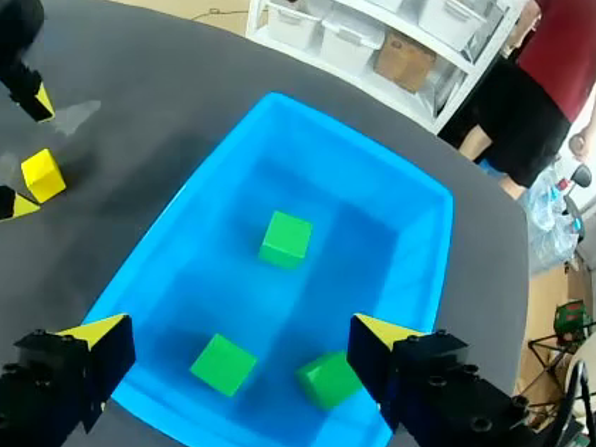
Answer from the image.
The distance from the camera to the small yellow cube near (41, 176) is 17.6 centimeters.
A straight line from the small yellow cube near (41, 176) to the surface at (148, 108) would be 13.6 centimeters long.
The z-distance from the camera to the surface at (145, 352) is 17.2 centimeters.
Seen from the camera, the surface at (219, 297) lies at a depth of 20.5 centimeters.
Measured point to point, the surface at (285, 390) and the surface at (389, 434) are 8.5 centimeters apart.
